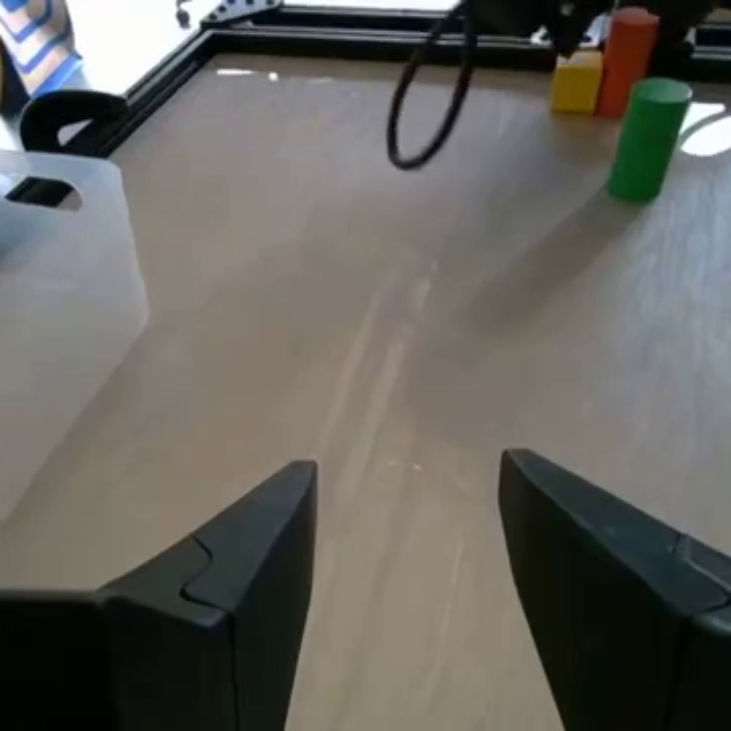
Input: please estimate depth for the green cylinder
(Unit: inches) Answer in JSON.
Output: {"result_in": 13.9}
Input: Tell me the distance from the camera to the yellow block. (Unit: inches) Answer in JSON.
Output: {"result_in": 17.7}
Input: Give your best guess for how wide the green cylinder is. (Unit: inches) Answer in JSON.
Output: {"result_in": 1.1}
